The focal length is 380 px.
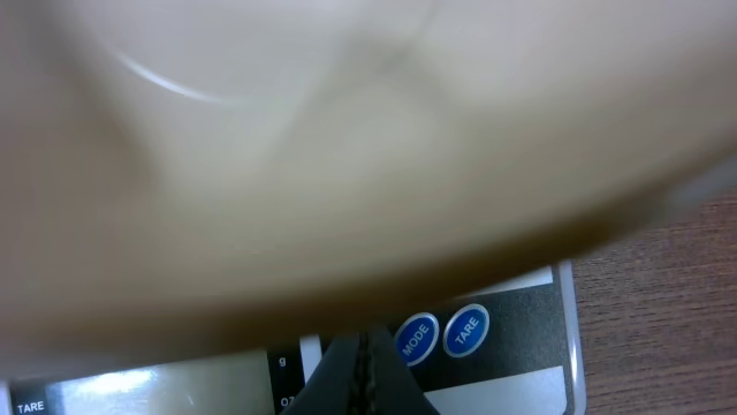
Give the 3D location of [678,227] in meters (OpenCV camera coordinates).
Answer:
(0.113, 0.007, 0.135)

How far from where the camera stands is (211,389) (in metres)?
0.093

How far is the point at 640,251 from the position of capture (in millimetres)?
132

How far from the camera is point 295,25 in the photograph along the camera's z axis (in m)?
0.096

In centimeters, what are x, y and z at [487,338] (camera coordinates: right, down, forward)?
(3.3, 3.6, 10.2)

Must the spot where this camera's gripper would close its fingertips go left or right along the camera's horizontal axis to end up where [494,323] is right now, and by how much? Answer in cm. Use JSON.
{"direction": "right", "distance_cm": 3.6}

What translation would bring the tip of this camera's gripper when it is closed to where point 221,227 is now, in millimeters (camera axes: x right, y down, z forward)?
(-40, -28, 9)

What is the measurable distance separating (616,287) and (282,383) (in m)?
0.115

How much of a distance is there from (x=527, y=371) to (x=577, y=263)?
0.046m

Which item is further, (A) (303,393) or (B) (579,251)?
(B) (579,251)

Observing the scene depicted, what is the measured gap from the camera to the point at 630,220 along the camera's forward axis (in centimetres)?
13.4

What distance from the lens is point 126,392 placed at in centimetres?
9.1

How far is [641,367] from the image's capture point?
127 millimetres

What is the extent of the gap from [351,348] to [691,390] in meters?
0.130

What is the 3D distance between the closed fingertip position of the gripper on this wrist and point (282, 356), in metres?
0.022

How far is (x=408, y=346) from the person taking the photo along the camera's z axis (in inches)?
3.92

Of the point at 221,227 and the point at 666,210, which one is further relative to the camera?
the point at 666,210

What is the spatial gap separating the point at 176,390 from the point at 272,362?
0.95 inches

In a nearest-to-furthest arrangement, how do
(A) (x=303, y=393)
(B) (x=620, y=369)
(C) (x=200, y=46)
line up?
(A) (x=303, y=393), (C) (x=200, y=46), (B) (x=620, y=369)

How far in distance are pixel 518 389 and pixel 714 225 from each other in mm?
102

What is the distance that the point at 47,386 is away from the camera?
0.088 m

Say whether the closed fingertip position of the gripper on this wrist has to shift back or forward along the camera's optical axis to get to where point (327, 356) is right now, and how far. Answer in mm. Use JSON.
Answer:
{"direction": "back", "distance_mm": 22}

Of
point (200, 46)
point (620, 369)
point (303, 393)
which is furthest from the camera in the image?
point (620, 369)

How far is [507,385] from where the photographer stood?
0.103 m

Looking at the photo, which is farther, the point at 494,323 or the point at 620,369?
the point at 620,369

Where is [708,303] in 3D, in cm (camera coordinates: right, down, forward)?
(12.2, 3.4, 13.3)

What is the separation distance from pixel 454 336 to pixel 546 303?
0.028 m
